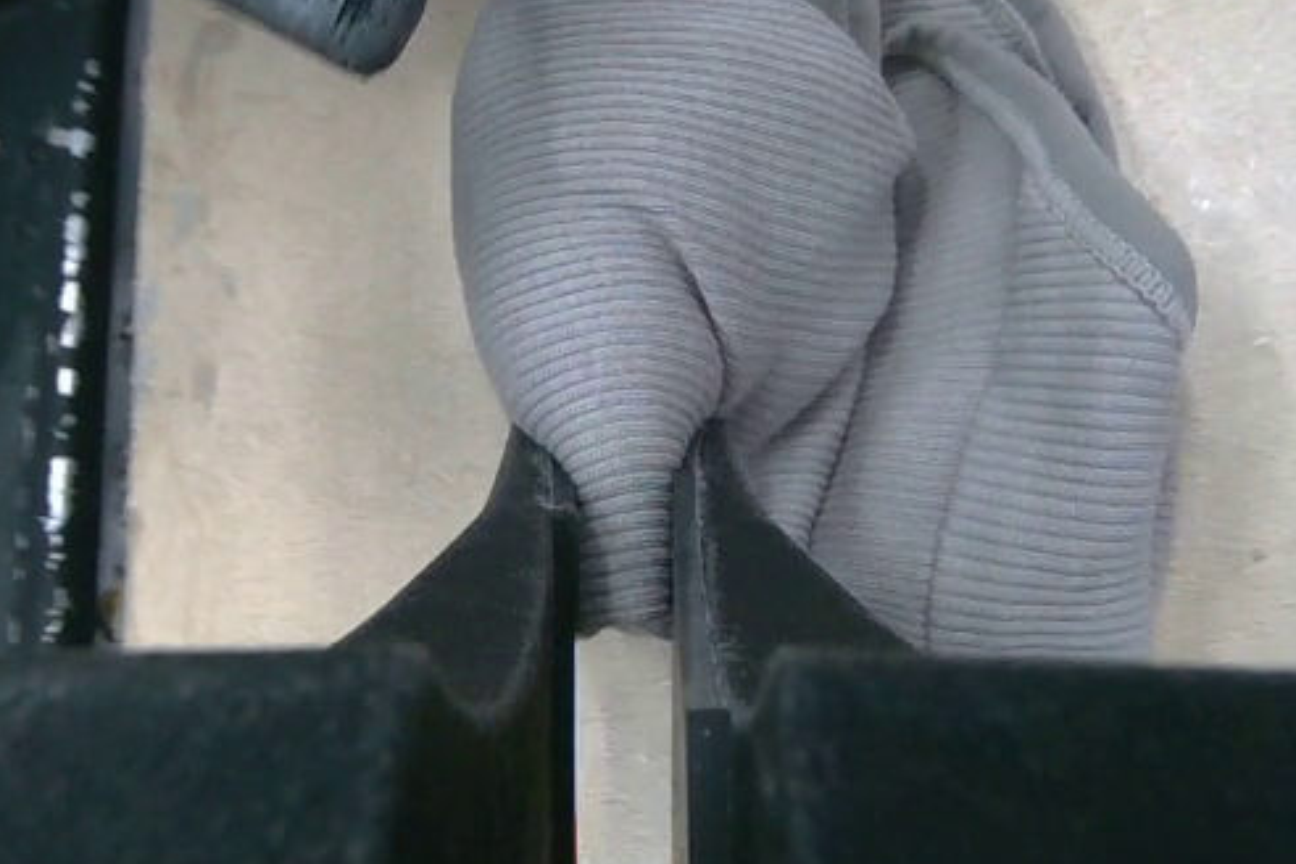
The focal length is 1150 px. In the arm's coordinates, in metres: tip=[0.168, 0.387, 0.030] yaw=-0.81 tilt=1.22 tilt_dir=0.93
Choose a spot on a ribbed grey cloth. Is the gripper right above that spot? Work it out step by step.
Ribbed grey cloth: at (812, 238)
Where the gripper would land: (631, 441)
Gap right in the image ≈ 0.027 m
Gap up in the image ≈ 0.021 m
Image right, in the arm's axes = (cos(yaw), sin(yaw)) = (cos(-0.81), sin(-0.81)) = (0.689, -0.724)
Image up, in the arm's axes = (-sin(yaw), cos(yaw)) = (0.724, 0.689)
Move = gap right · image right + gap up · image up = 0.027 · (0.689, -0.724) + 0.021 · (0.724, 0.689) = (0.034, -0.005) m
New position = tip + move = (0.168, 0.387) + (0.034, -0.005) = (0.202, 0.382) m
Length of the move = √(0.034² + (-0.005)²) = 0.034 m
Lined up (within 0.02 m)? 0.034 ≥ 0.02, so no
